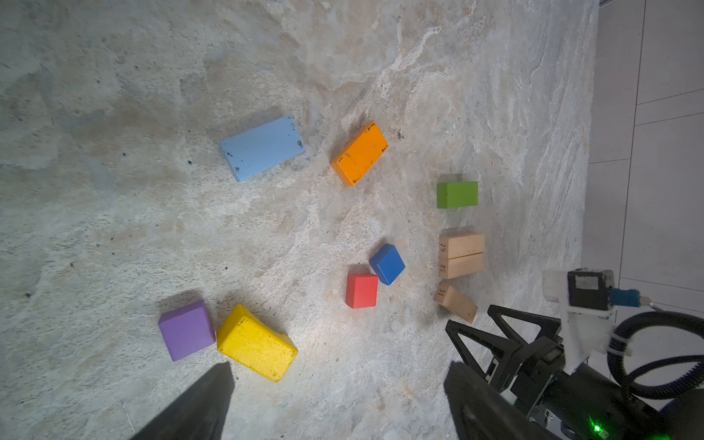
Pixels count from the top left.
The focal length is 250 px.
Seen from the camera, does reaching the yellow brick located at 265,350 from its right put the hand between the green brick located at 458,194 and the yellow brick located at 265,350?
Answer: Yes.
If this photo were flipped horizontally, left to right, would the green brick located at 458,194 be on the left or right side of the yellow brick located at 265,350?
Answer: Left.
With two side-by-side cameras at this spot, which would have the bigger pixel offset between views: the green brick located at 458,194 or the yellow brick located at 265,350?
Answer: The yellow brick.
Which of the yellow brick located at 265,350 or the green brick located at 458,194 could a straight wire from the camera reach only using the longer length?
Answer: The green brick.
